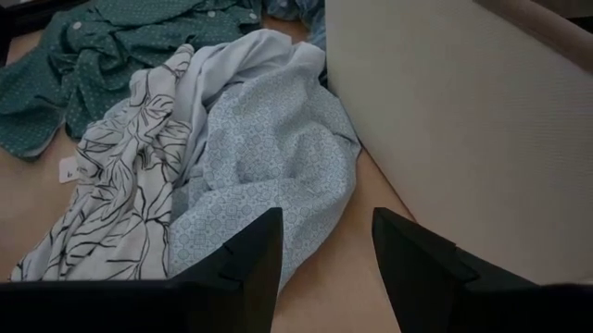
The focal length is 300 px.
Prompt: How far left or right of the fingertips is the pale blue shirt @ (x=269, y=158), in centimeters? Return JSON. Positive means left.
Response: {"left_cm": 3.4}

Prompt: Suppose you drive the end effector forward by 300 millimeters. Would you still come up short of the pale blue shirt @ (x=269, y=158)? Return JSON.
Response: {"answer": false}

